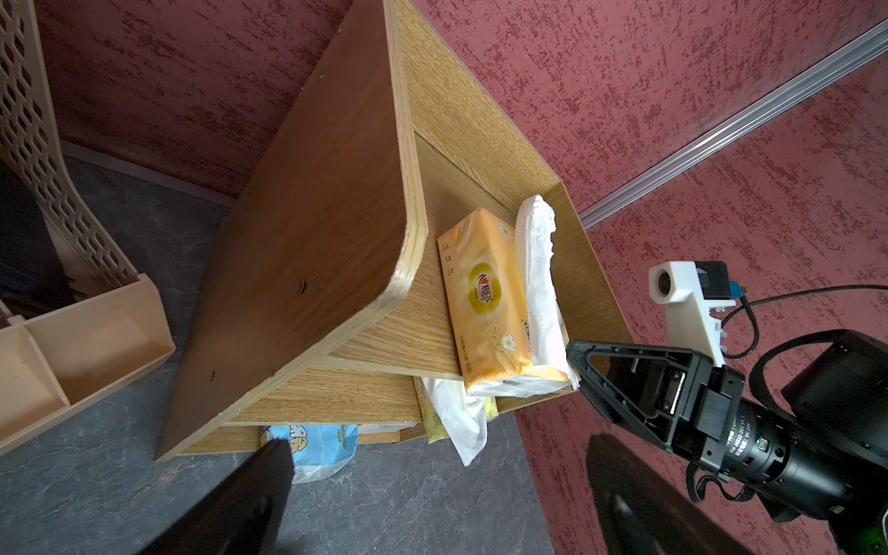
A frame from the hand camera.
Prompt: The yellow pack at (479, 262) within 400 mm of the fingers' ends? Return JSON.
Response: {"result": true}

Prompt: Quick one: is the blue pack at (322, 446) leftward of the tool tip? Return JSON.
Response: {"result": true}

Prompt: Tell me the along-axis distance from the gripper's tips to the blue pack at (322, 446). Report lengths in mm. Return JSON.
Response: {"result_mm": 189}

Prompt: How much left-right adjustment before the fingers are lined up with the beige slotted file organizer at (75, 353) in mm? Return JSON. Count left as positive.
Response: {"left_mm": 350}

